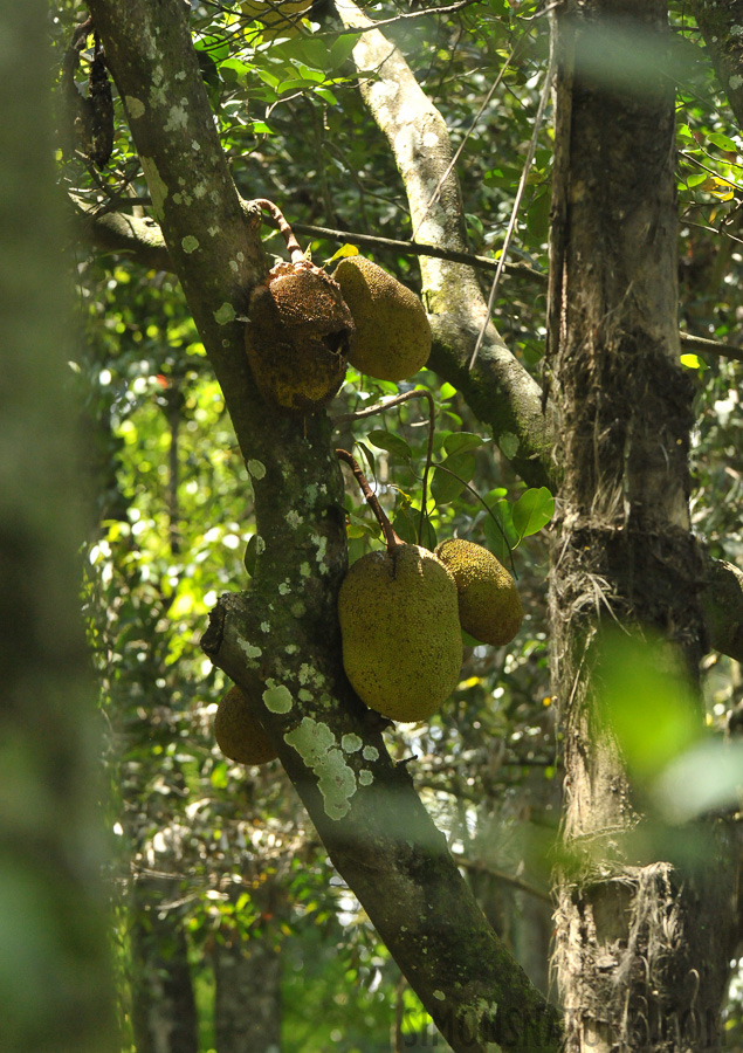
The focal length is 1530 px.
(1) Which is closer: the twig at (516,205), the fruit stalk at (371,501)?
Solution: the twig
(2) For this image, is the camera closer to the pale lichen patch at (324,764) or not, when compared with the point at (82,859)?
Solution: nope
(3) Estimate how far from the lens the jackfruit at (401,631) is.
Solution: 296.1 cm
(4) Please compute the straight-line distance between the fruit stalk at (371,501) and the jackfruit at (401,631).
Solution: 33.6 cm
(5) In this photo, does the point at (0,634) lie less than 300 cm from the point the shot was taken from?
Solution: yep
